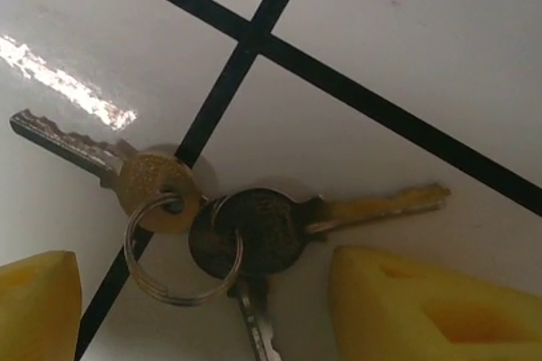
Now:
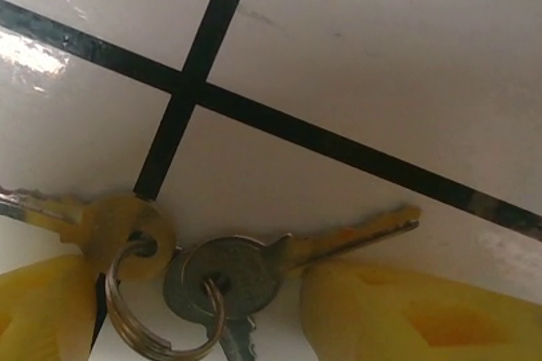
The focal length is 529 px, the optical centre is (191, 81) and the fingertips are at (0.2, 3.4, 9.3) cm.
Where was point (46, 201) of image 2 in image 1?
[93, 147]
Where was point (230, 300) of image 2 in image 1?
[253, 254]
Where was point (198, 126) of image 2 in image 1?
[256, 75]
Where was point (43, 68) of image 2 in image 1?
[129, 5]
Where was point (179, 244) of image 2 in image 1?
[214, 193]
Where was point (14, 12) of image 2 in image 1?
out of view
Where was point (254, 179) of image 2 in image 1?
[298, 134]
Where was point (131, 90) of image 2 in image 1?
[202, 33]
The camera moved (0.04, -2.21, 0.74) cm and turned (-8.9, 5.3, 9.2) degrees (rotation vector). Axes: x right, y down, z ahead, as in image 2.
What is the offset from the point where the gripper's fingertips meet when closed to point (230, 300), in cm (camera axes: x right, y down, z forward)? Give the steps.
In image 1: (253, 254)
Lens distortion: small
With the camera's turn undone = (253, 254) rotated by (8.9, -5.3, -9.2) degrees = (222, 158)
Shift in y = 158 - 300 = -142 px
Pixels from centre = 158 - 81 = 77 px
Depth = (focal length · move down - pixels from centre · move ahead) / shift = (529 · (-2.21) - 77 · 0.74) / (-142) = (-1169.09 - 56.98) / (-142) = -1226.07 / (-142) = 8.6 cm
Right of the camera = (x - centre x) · depth / focal length = (230 - 191) · 8.6 / 529 = 0.6 cm
Down from the camera = (y - centre y) · depth / focal length = (300 - 81) · 8.6 / 529 = 3.6 cm
From the fingertips = (right, down, depth) - fingertips = (0.6, 3.6, 8.6) - (0.2, 3.4, 9.3) = (0.4, 0.2, -0.7) cm
Between the fingers? yes
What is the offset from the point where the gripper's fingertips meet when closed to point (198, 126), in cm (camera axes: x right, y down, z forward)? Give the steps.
In image 1: (256, 75)
Lens distortion: small
With the camera's turn undone = (256, 75) rotated by (8.9, -5.3, -9.2) degrees = (199, -14)
Shift in y = -14 - 126 = -140 px
Pixels from centre = -14 - 81 = -95 px
Depth = (focal length · move down - pixels from centre · move ahead) / shift = (529 · (-2.21) - (-95) · 0.74) / (-140) = (-1169.09 - (-70.3)) / (-140) = -1098.79 / (-140) = 7.8 cm
Right of the camera = (x - centre x) · depth / focal length = (198 - 191) · 7.8 / 529 = 0.1 cm
Down from the camera = (y - centre y) · depth / focal length = (126 - 81) · 7.8 / 529 = 0.7 cm
From the fingertips = (right, down, depth) - fingertips = (0.1, 0.7, 7.8) - (0.2, 3.4, 9.3) = (-0.1, -2.7, -1.5) cm
Between the fingers? no
